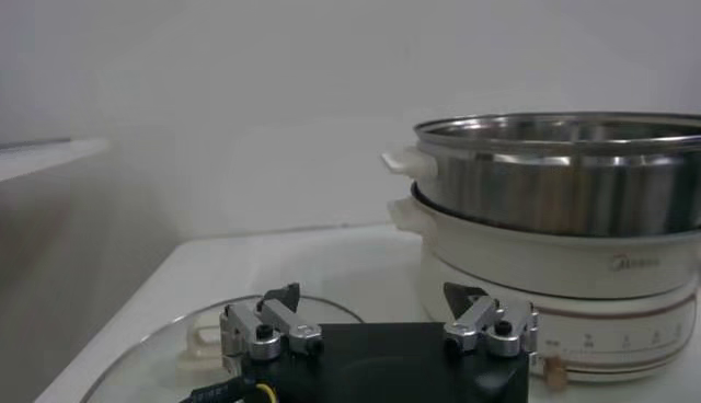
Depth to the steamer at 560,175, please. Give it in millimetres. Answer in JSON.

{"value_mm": 263}

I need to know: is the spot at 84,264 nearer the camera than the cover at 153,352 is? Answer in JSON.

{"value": false}

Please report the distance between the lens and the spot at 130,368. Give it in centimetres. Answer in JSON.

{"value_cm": 37.1}

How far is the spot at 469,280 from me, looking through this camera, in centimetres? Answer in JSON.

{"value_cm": 34.1}

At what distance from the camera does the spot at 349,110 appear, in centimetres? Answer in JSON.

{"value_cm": 66.5}

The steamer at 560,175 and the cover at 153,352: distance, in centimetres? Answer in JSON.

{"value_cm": 43.5}

